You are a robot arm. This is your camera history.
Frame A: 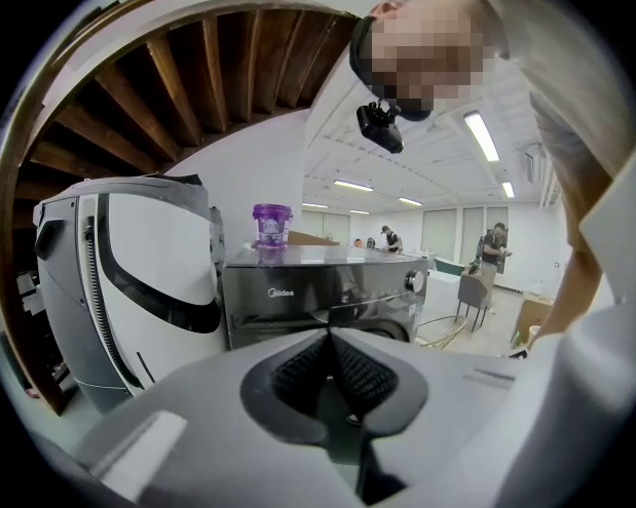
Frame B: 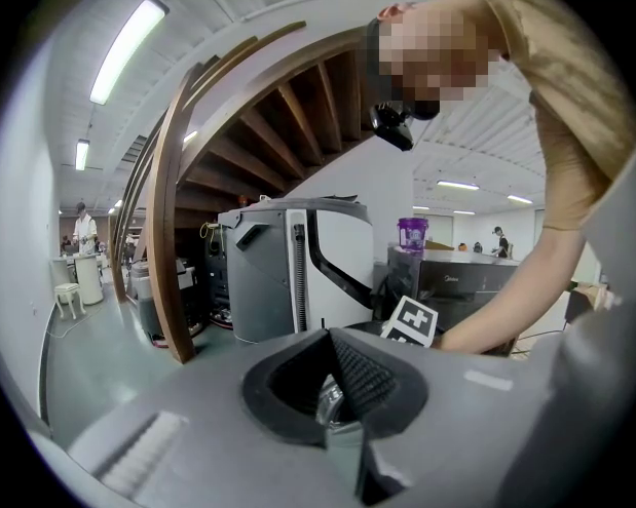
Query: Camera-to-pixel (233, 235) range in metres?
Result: 0.582
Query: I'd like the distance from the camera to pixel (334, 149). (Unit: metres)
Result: 1.566
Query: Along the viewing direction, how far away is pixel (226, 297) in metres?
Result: 1.339
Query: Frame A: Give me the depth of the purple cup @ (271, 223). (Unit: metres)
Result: 0.580
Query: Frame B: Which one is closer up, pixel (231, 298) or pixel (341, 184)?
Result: pixel (231, 298)
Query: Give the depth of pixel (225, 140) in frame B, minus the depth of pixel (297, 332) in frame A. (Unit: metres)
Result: 0.538
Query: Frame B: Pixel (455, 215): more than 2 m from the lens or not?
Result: yes
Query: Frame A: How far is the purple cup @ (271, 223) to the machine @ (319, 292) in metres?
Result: 0.387
